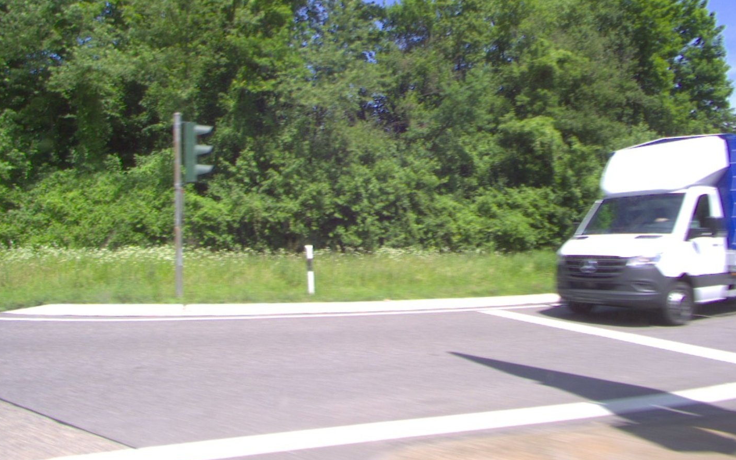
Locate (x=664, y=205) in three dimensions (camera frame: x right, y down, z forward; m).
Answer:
(5.66, -0.44, 9.83)

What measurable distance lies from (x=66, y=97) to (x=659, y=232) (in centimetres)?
2303

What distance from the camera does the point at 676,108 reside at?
3577 centimetres

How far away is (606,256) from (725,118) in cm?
4044

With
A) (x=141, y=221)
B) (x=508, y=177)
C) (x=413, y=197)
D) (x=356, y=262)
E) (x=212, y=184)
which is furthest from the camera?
(x=508, y=177)

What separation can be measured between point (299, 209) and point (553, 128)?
42.5 ft

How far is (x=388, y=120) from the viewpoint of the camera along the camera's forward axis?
29.3 m

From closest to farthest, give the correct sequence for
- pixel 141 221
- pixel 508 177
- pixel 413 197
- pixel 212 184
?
pixel 141 221
pixel 212 184
pixel 413 197
pixel 508 177

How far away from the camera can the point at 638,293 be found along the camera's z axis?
311 inches

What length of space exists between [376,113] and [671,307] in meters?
22.6

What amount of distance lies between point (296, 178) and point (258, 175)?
1.62m

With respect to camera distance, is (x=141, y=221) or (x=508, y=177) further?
(x=508, y=177)

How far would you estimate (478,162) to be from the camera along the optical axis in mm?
25861

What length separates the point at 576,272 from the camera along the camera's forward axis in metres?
8.72

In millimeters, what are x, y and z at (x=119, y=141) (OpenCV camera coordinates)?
(-12528, -4253, 25389)

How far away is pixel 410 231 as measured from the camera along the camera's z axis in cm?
2212

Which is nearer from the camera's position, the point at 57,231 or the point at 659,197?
the point at 659,197

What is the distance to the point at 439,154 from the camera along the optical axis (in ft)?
82.9

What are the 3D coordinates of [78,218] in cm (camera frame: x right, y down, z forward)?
(-1102, -44, 1924)

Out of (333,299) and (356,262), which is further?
(356,262)

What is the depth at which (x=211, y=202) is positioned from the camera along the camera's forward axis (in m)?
20.2

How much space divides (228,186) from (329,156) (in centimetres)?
451

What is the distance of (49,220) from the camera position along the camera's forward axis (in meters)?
19.5
